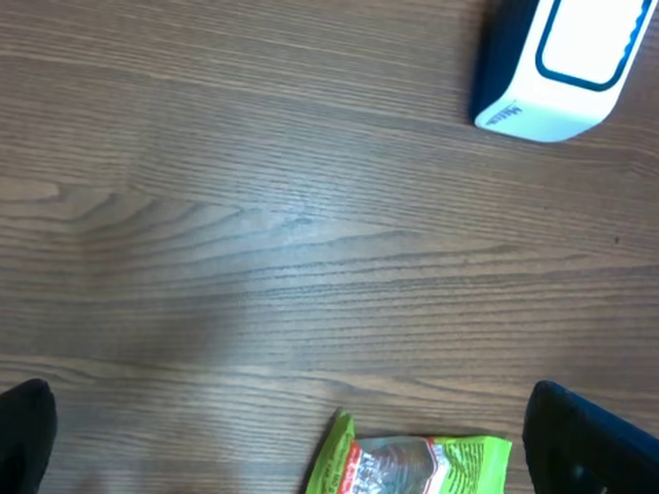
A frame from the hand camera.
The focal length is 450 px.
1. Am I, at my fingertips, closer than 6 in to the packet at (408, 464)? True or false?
False
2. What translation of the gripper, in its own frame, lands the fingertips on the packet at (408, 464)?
Right 4.0 in; down 9.8 in; forward 7.1 in
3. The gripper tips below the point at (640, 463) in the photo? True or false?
False
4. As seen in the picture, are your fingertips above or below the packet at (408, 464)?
Above
